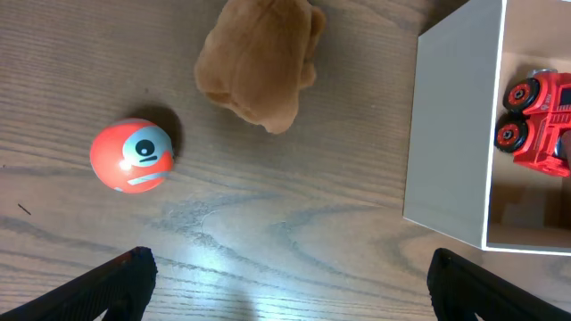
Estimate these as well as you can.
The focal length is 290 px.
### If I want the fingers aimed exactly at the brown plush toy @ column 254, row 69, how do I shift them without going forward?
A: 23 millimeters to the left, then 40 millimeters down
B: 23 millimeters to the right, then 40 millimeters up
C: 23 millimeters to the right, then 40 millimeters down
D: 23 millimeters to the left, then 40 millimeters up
D

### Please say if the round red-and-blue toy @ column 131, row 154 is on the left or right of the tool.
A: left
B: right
A

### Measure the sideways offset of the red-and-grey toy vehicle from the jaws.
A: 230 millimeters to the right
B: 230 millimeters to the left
A

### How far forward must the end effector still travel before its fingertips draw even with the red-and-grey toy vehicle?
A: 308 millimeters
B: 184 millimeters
B

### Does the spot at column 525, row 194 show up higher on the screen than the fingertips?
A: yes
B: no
A

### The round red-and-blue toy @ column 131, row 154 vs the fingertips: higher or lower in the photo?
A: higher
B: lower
A

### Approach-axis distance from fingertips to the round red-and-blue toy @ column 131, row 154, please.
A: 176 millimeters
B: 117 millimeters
B

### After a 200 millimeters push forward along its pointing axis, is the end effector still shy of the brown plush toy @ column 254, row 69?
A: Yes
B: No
B

